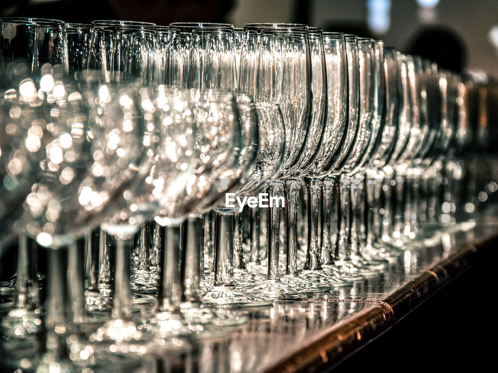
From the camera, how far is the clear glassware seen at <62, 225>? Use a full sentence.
In camera coordinates, the clear glassware seen at <62, 225> has a depth of 64.5 cm.
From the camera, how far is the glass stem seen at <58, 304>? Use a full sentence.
In camera coordinates, the glass stem seen at <58, 304> has a depth of 65.9 cm.
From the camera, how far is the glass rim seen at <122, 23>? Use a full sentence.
In camera coordinates, the glass rim seen at <122, 23> has a depth of 87.4 cm.
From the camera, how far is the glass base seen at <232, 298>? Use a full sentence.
In camera coordinates, the glass base seen at <232, 298> has a depth of 81.7 cm.
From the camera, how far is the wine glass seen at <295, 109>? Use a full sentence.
In camera coordinates, the wine glass seen at <295, 109> has a depth of 89.0 cm.
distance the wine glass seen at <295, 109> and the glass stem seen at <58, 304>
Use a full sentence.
The actual distance between the wine glass seen at <295, 109> and the glass stem seen at <58, 304> is close to 29.1 cm.
